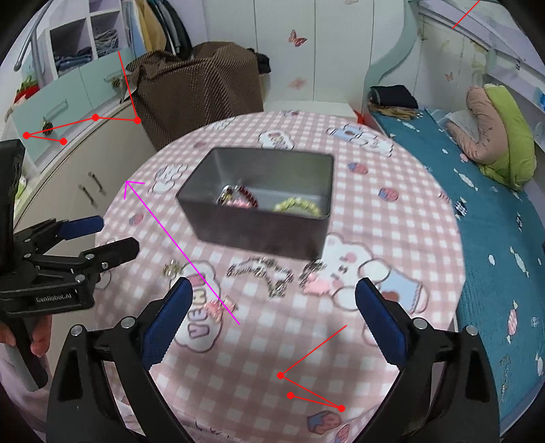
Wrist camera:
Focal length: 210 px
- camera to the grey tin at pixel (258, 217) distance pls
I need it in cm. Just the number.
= 17
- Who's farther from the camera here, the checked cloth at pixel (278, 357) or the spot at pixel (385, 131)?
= spot at pixel (385, 131)
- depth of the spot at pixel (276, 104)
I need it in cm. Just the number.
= 133
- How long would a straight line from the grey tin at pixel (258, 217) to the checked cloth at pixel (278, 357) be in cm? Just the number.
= 12
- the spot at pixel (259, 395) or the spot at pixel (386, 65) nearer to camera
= spot at pixel (259, 395)
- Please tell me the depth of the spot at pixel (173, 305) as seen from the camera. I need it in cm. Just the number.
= 8
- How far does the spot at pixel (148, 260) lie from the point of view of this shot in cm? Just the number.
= 22
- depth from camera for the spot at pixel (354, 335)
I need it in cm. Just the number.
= 16
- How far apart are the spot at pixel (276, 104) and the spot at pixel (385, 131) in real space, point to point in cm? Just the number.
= 77
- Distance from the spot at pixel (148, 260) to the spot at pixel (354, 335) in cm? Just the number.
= 24
